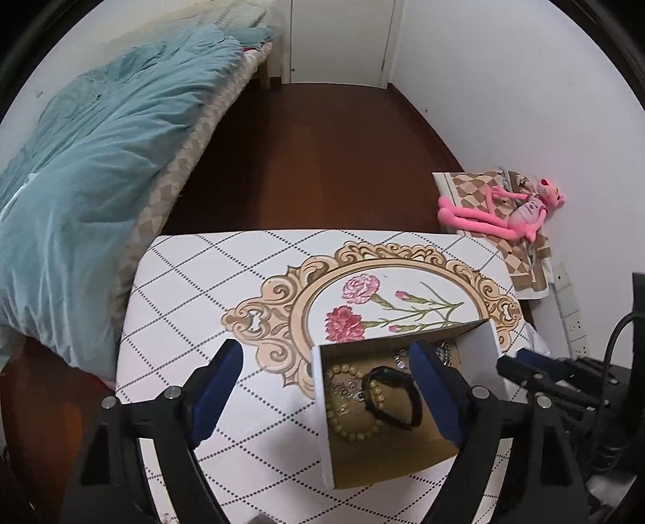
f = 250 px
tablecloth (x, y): (193, 290)
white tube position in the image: No white tube in this image.
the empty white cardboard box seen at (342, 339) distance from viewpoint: Empty white cardboard box not visible.
